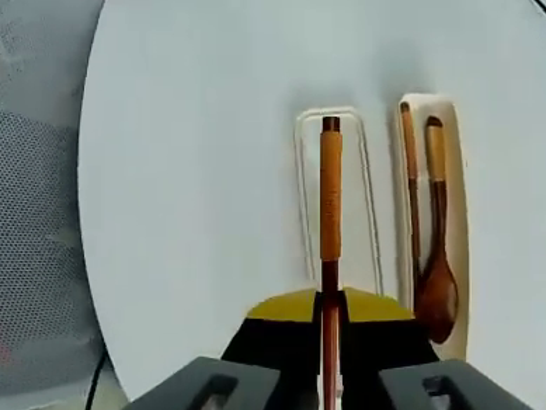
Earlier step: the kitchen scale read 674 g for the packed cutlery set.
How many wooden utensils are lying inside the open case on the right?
There are two wooden utensils in the case.
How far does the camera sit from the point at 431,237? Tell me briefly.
Roughly 207 millimetres from the viewpoint.
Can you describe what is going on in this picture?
A gripper with dark jaws and yellow parts is holding a slim brown wooden utensil over a white table with a curved edge. Below it is a narrow, pale, tray-like piece, and to the right an open narrow case holds a wooden spoon and another slim wooden utensil.
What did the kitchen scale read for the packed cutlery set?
674 g
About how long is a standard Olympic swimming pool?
50 metres
